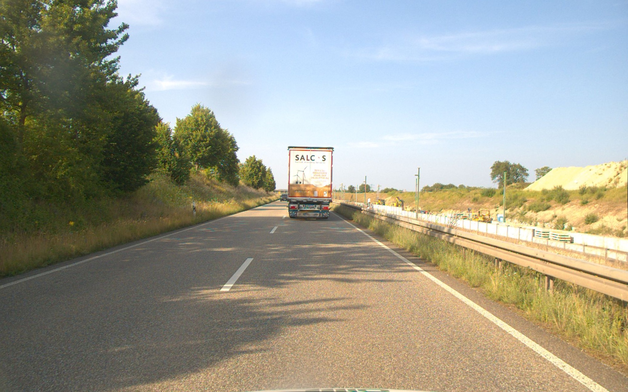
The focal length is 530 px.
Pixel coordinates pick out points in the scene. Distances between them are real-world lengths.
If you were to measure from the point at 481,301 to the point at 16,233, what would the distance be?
11.8 metres

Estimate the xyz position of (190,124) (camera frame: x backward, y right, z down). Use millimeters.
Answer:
(-59417, -14518, -7281)

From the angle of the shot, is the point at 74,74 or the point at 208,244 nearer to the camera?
the point at 208,244

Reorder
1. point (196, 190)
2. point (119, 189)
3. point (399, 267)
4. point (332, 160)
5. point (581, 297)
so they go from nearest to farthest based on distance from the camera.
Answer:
point (581, 297), point (399, 267), point (119, 189), point (332, 160), point (196, 190)

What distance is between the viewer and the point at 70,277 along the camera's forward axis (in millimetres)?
9487

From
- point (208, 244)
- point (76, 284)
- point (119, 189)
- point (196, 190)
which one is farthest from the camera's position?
point (196, 190)

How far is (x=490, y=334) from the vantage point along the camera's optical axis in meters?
5.83

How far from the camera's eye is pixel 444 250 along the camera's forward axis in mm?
12347

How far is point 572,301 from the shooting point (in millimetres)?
6927

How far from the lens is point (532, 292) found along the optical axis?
7768 millimetres

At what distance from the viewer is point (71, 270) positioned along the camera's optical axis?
10.4 meters

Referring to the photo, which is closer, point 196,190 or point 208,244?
point 208,244

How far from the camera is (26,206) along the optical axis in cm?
1737

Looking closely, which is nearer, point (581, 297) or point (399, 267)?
point (581, 297)

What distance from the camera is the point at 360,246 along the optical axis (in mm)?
15610

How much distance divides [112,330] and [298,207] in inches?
932

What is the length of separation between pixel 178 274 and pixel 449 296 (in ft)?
16.3

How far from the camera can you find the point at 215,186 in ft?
208

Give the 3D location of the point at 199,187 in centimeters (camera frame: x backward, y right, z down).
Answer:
(-4931, -1118, -50)

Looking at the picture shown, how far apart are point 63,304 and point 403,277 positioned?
566 cm

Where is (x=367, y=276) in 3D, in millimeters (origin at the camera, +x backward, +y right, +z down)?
(-9916, 914, 1502)

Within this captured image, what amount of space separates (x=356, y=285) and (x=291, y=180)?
20.6 meters

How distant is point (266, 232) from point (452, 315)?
1415 cm
